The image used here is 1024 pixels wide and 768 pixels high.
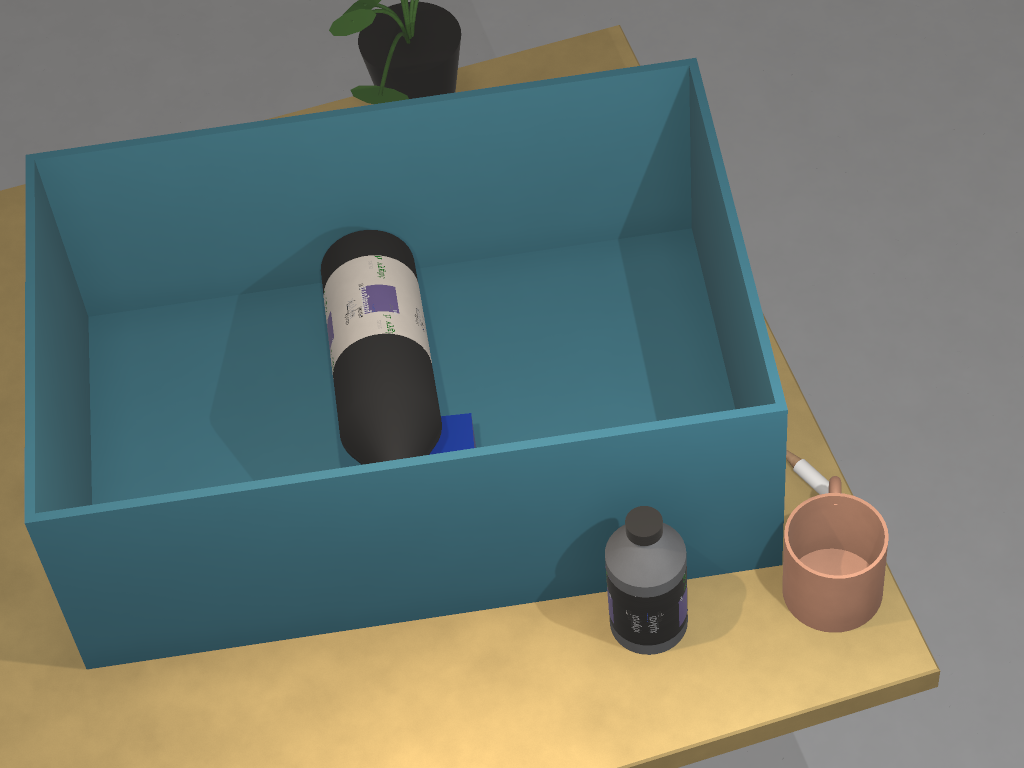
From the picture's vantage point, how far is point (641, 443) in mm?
1799

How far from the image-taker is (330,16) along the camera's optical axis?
3.558 meters

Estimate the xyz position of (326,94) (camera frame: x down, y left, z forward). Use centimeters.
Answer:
(-43.6, 28.0, 345.3)

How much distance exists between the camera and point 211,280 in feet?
7.123

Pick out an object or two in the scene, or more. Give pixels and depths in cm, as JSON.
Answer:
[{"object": "bottle", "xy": [647, 583], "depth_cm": 183.5}]

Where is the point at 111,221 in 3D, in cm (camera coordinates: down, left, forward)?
(-14.8, 36.6, 209.1)

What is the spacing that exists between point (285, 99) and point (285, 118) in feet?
4.742

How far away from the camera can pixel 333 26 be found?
2.197 meters

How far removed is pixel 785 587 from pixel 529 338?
14.49 inches

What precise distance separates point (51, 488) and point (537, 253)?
22.02 inches

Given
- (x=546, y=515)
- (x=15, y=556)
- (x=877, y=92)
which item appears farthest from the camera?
(x=877, y=92)

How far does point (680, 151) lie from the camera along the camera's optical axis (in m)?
2.116

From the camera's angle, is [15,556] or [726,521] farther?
[15,556]

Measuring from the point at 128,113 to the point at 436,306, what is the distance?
142.9 cm

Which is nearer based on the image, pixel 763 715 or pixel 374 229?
pixel 763 715

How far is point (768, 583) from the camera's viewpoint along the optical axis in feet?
6.405

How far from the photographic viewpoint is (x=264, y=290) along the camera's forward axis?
7.192ft

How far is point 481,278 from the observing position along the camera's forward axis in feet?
7.160
